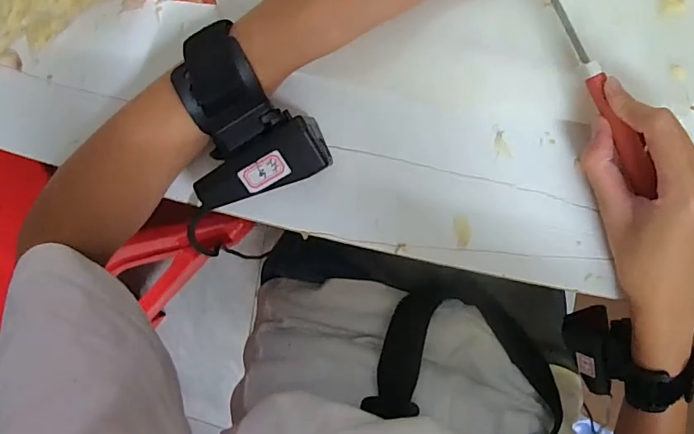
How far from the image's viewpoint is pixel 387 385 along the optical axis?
34.2 centimetres

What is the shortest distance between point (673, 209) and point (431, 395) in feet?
0.694

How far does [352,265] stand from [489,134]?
0.181 metres

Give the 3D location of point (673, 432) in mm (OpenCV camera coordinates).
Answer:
(217, 155, 275)

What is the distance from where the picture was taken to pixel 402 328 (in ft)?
1.191

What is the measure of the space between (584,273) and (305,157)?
175 millimetres

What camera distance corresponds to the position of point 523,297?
16.04 inches

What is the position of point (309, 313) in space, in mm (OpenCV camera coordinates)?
(-32, 78, 413)

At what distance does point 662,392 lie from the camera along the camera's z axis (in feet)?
0.833

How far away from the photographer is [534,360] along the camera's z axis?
0.389 metres

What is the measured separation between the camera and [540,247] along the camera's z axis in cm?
27.9

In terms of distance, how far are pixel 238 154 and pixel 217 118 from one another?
25mm

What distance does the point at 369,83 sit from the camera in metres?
0.270

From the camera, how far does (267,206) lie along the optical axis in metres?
0.291

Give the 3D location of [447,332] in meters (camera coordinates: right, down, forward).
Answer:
(0.075, 0.089, 0.378)

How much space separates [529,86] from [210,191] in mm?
184

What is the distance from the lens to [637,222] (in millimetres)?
229
